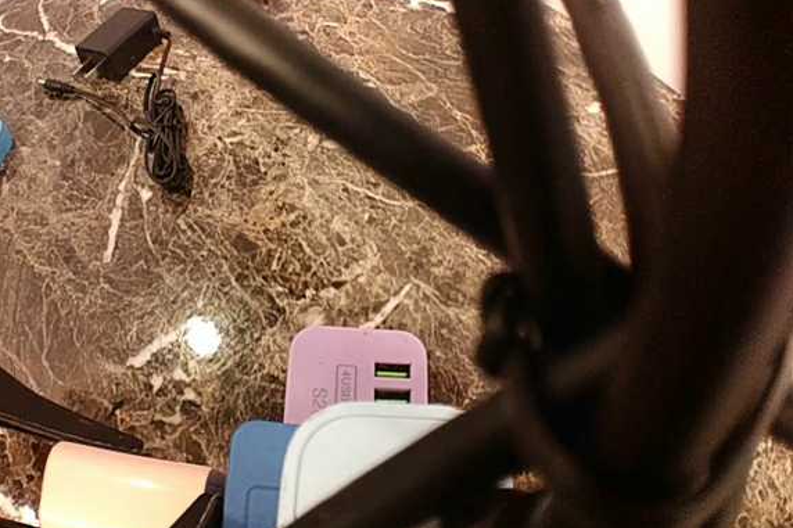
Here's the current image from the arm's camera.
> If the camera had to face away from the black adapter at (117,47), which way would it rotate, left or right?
Right
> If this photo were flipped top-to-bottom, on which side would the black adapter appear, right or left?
Left
